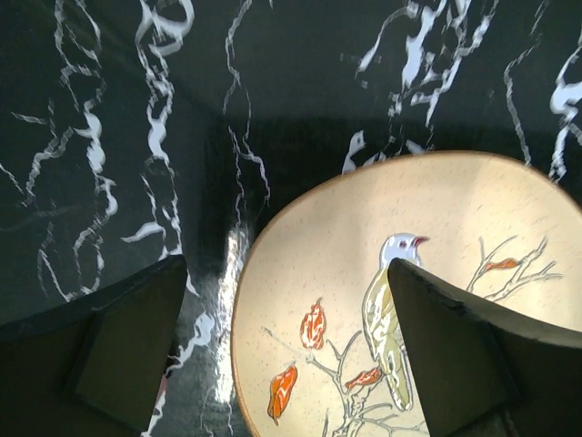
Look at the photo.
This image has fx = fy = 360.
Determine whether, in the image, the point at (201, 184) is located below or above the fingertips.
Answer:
above
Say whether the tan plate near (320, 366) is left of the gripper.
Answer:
no
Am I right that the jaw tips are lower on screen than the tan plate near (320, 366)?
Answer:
no
